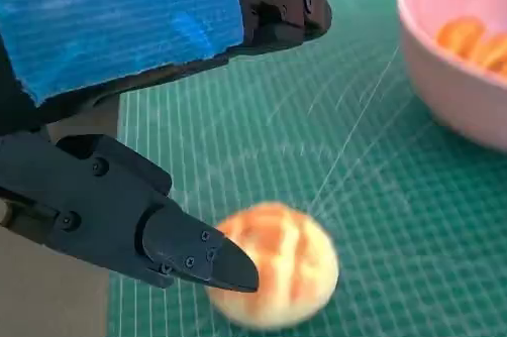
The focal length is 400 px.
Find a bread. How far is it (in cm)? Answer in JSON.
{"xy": [291, 249], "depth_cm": 21.6}
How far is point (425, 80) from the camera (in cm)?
24.9
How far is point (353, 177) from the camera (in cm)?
30.1
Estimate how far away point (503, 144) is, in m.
0.25
